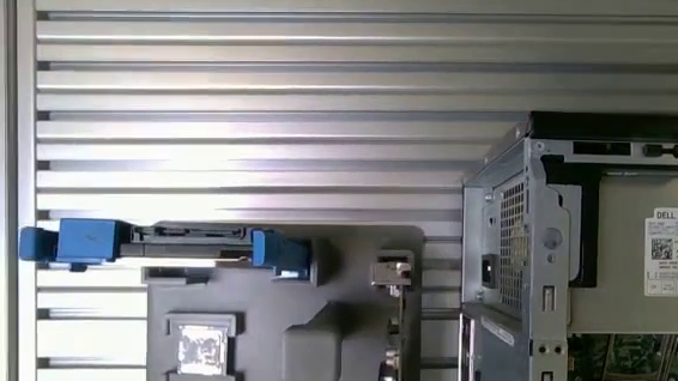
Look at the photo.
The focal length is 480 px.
- What's the actual width across the square silver processor chip? Give it in millimeters.
= 37
- camera to the square silver processor chip distance pls
Give it in millimeters.
= 360
